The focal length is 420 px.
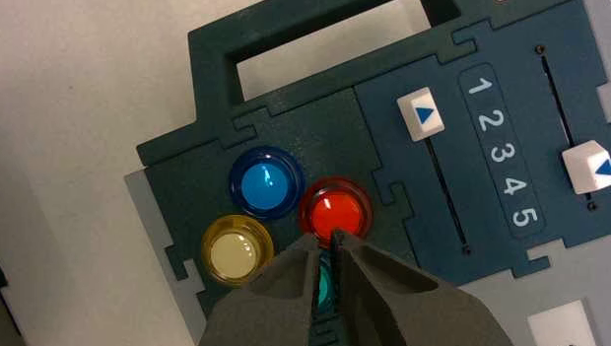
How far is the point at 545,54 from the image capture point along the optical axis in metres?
0.174

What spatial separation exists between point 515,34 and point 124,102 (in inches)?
9.02

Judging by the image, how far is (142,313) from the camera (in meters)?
0.290

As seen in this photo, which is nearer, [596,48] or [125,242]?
[596,48]

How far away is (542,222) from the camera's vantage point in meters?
0.182

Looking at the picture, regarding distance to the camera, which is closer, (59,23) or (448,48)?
(448,48)

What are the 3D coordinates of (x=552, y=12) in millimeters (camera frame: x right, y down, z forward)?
(102, -66, 171)

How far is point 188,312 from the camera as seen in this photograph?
19.5 cm

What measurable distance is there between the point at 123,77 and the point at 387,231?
198 millimetres

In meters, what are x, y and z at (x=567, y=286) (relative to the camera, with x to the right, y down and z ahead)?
(0.116, 0.050, 0.186)

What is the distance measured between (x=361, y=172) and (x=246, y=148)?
5.1 centimetres

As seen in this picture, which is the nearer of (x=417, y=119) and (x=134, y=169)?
(x=417, y=119)

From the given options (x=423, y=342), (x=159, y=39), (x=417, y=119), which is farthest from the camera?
(x=159, y=39)

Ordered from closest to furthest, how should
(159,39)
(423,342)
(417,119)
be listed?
(423,342) < (417,119) < (159,39)

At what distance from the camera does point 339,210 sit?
0.178 metres

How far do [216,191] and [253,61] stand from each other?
114 mm

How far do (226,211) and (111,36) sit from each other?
0.527 ft

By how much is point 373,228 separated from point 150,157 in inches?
4.11

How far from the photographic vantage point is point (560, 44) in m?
0.173

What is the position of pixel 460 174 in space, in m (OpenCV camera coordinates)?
(0.067, 0.001, 0.181)

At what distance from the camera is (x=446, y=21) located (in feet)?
0.610

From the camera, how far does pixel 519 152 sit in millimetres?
179

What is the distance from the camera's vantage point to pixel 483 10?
173 millimetres
